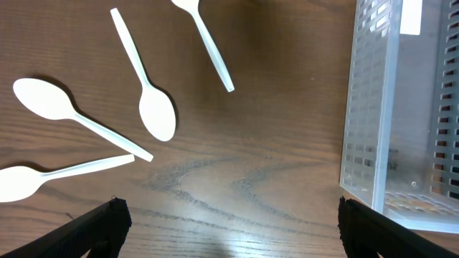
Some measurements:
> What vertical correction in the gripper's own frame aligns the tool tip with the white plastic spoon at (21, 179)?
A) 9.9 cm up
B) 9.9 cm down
B
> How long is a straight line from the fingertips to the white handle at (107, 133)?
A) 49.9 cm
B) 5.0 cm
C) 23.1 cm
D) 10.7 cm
C
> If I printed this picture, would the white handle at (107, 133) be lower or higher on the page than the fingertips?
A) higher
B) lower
A
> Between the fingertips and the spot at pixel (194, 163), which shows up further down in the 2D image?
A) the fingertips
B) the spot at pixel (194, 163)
A
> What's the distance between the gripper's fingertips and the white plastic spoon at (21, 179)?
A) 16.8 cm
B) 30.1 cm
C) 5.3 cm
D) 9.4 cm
B
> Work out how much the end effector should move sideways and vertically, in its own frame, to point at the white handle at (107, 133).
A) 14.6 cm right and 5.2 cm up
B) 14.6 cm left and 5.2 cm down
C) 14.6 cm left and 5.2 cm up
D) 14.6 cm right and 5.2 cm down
B
